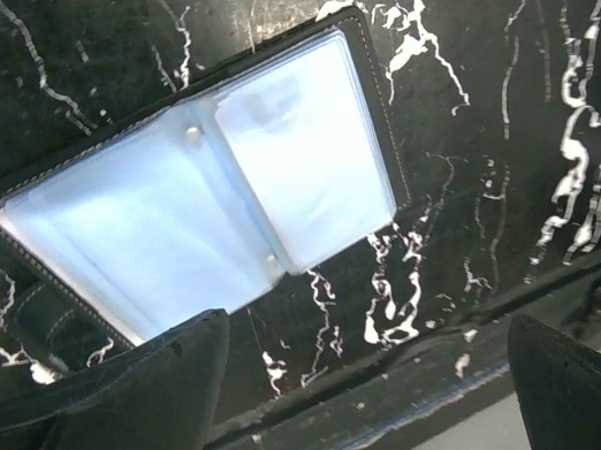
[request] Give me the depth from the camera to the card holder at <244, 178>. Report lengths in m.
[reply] 0.202 m
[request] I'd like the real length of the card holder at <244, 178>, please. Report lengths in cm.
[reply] 15.6 cm
